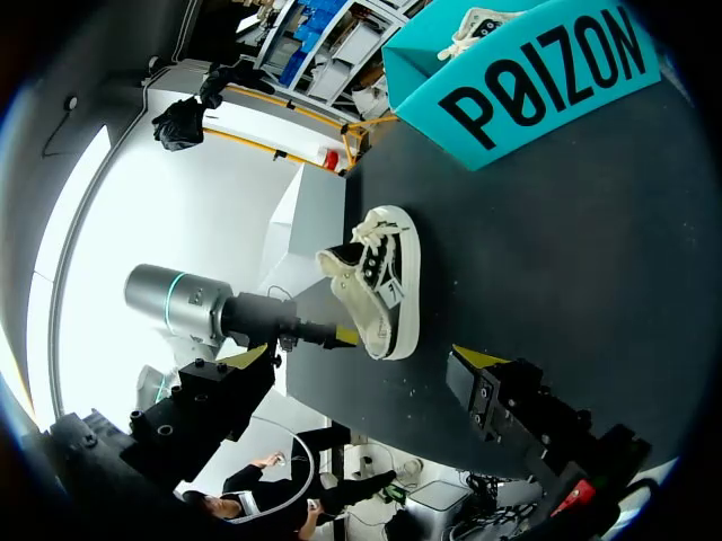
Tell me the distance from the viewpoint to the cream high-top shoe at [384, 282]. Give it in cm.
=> 32.6 centimeters.
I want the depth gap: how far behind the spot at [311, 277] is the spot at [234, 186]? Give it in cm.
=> 108.9 centimeters.
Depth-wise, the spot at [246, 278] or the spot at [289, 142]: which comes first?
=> The spot at [246, 278].
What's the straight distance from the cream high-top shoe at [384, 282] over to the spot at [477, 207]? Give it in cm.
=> 16.7 centimeters.
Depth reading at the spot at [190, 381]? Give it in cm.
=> 6.1 centimeters.
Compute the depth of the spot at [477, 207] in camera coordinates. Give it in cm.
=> 29.1 centimeters.
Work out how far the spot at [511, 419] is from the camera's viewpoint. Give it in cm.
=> 4.7 centimeters.
